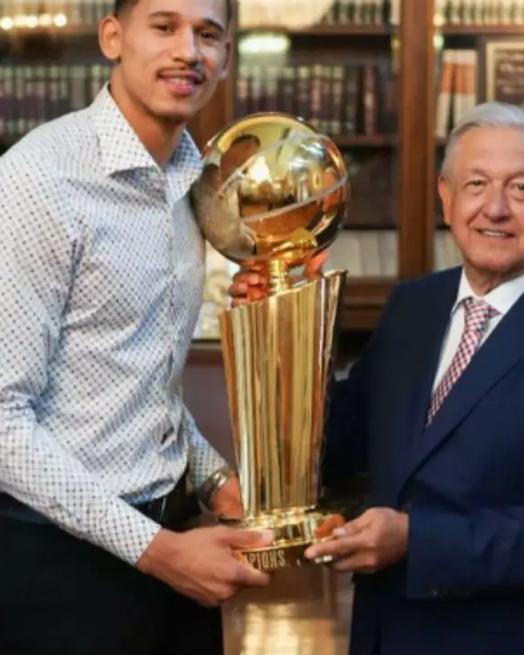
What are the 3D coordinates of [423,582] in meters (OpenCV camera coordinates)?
(0.18, 0.28, 1.38)

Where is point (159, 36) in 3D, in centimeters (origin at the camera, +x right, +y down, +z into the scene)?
(-12, -33, 147)

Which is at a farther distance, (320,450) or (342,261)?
(342,261)

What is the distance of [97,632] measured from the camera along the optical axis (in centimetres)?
145

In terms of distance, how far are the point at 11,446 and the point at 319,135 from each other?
1.74 feet

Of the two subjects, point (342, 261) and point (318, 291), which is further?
point (342, 261)

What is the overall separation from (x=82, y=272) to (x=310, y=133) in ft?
1.13

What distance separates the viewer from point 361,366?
1.71 metres

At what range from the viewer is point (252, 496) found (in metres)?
1.53

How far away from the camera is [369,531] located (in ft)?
4.51

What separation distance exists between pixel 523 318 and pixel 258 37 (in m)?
2.57

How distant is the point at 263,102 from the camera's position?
3.85 m

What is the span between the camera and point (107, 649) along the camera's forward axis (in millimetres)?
1459

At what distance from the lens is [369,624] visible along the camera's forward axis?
1.51 metres

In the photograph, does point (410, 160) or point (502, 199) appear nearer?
point (502, 199)

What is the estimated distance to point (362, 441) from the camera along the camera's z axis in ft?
5.60

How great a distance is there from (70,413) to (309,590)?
102 centimetres

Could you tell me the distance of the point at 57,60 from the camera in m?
3.88

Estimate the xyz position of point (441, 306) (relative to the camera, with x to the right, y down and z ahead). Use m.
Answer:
(0.22, -0.03, 1.57)

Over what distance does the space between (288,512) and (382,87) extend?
2486 millimetres

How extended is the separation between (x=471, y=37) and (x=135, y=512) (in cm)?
270
